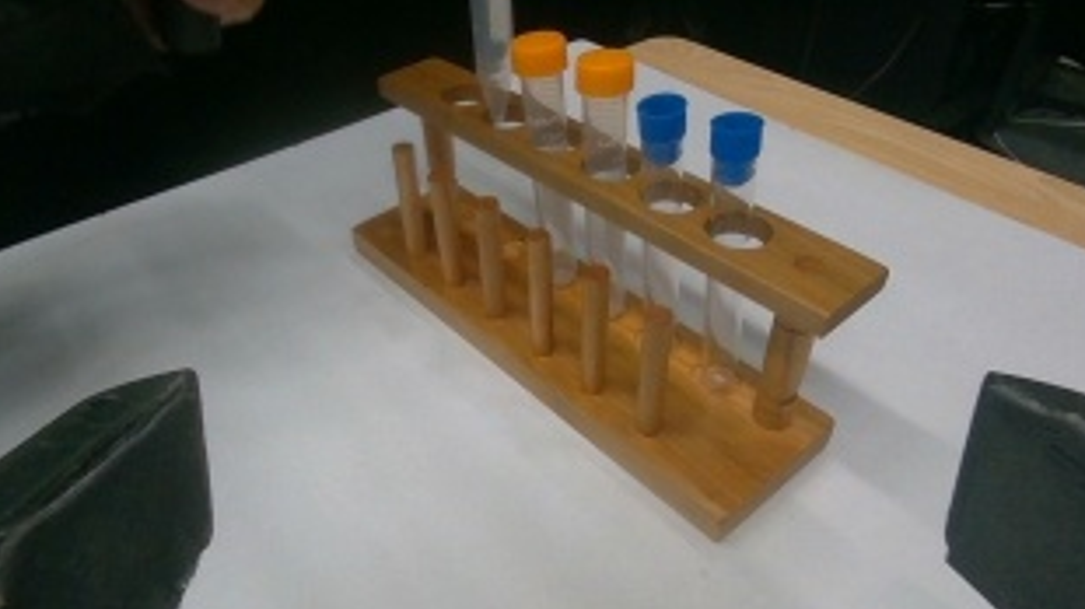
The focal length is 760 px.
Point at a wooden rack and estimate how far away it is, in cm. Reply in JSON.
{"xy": [715, 446], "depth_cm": 27.8}
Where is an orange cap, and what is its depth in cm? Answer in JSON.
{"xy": [540, 50], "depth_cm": 27.8}
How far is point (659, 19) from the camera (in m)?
1.50
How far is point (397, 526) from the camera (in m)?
0.28
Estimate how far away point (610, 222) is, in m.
0.28
